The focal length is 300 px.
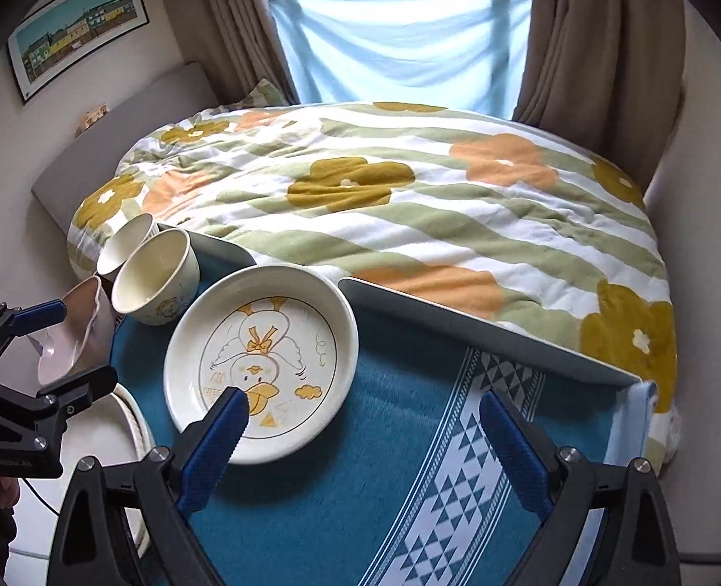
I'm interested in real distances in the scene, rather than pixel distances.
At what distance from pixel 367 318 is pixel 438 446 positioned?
0.368 ft

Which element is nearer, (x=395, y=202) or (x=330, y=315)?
(x=330, y=315)

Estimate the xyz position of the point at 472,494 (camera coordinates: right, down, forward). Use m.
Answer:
(0.073, 0.129, 0.150)

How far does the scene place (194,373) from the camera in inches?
8.58

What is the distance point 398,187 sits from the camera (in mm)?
607

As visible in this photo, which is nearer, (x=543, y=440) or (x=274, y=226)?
(x=543, y=440)

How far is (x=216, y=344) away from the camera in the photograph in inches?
9.30

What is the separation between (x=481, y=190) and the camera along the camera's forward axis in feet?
1.821

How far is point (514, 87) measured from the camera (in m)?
0.813

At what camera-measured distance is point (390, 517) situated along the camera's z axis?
5.86 inches

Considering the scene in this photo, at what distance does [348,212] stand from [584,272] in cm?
44.6

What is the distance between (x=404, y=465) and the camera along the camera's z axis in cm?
16.8

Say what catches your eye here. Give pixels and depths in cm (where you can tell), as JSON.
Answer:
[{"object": "blue patterned cloth", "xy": [433, 488], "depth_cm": 15.7}, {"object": "cream bowl", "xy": [155, 278], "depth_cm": 28.1}, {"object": "pink handled bowl", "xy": [74, 333]}, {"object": "flowered quilt", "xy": [387, 189], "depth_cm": 59.9}, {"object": "duck drawing", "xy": [260, 361], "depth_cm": 22.1}, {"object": "white bowl", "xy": [126, 241], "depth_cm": 32.0}]

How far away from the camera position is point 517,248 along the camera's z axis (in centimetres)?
46.4

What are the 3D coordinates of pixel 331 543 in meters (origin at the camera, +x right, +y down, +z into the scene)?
(-0.020, 0.162, 0.141)

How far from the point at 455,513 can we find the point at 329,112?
1.047 metres

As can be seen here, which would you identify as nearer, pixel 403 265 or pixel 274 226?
pixel 403 265

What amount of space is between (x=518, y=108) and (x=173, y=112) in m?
1.461
